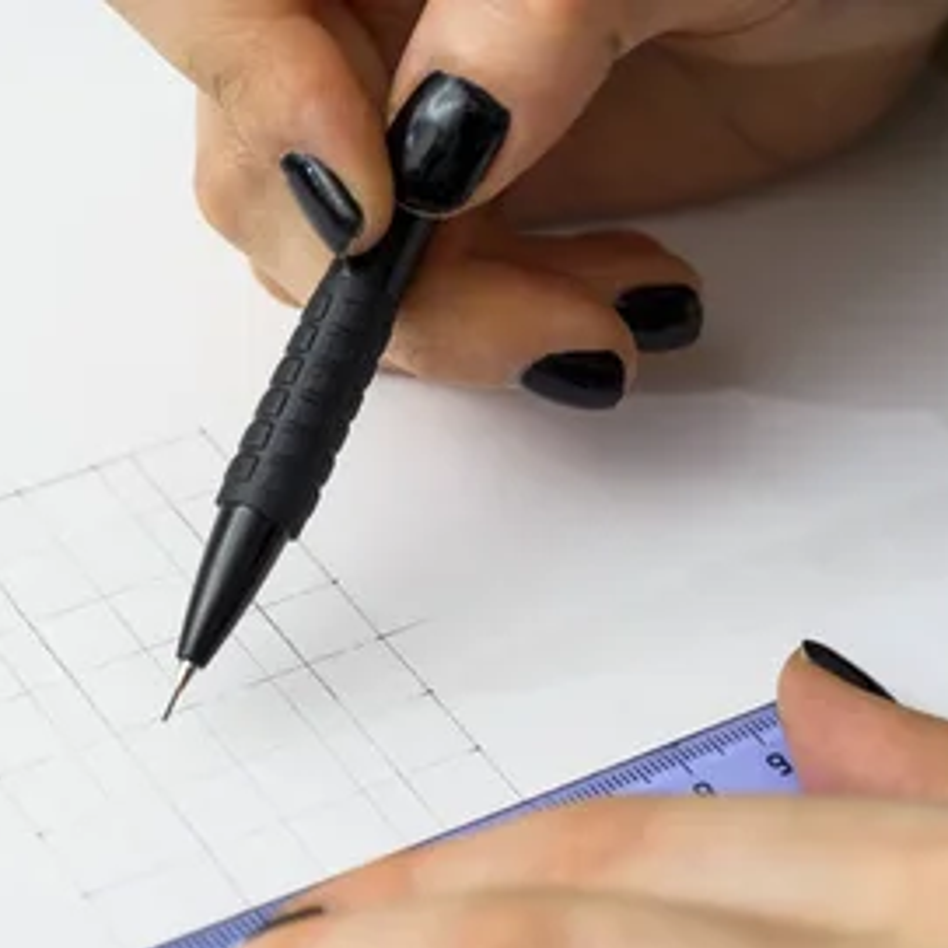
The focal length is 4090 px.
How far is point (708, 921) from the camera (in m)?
0.393
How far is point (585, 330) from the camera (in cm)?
49.7
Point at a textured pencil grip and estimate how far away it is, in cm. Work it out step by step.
Position in the image: (320, 383)
Opposite edges: (257, 508), (411, 222)
Span in the image = √((411 − 257)² + (508 − 222)²) = 325 px
Real span ≈ 3.7 cm
Distance from the camera = focal length × real span / span in the image = 4090 × 3.7 / 325 = 46.6 cm
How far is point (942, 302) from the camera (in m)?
0.530
